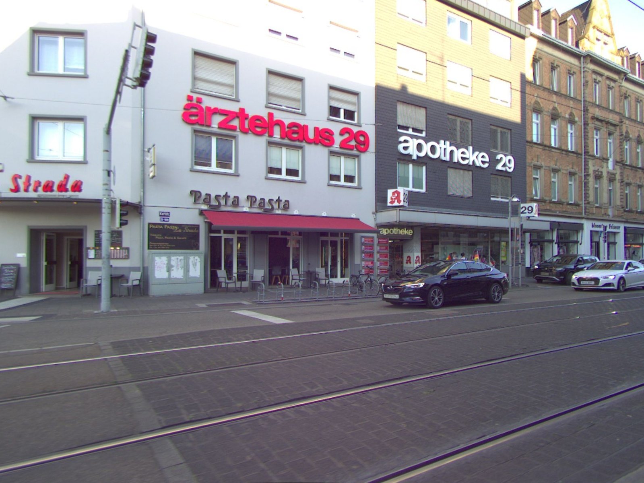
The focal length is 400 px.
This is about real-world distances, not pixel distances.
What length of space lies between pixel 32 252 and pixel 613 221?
40.6m

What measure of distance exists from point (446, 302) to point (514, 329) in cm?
492

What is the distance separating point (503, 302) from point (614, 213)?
30121 mm

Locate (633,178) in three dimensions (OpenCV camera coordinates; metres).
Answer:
(27.79, -5.39, 37.18)

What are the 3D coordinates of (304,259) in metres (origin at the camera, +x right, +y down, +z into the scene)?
(-0.82, 0.81, 18.45)

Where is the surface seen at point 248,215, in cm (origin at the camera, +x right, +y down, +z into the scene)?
(-304, -101, 1617)

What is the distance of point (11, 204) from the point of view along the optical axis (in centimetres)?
1373

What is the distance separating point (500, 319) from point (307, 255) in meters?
10.8

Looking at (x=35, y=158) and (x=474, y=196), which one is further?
(x=474, y=196)

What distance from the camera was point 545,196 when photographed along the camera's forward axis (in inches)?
1165

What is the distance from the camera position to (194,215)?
15700 mm

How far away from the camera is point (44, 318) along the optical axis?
9.37 m

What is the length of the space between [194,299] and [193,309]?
220 centimetres

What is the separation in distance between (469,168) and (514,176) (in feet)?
14.8

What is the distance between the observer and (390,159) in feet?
69.8

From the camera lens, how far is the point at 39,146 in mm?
14437

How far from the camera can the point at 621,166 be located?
118 feet

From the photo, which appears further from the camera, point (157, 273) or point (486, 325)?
point (157, 273)

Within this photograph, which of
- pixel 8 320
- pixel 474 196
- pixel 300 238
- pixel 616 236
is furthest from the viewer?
pixel 616 236

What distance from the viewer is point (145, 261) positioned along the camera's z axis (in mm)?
14679

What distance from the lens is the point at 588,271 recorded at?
1867 centimetres

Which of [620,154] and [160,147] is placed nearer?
[160,147]

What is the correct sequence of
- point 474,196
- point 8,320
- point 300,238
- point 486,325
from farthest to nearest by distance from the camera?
point 474,196 > point 300,238 > point 8,320 > point 486,325
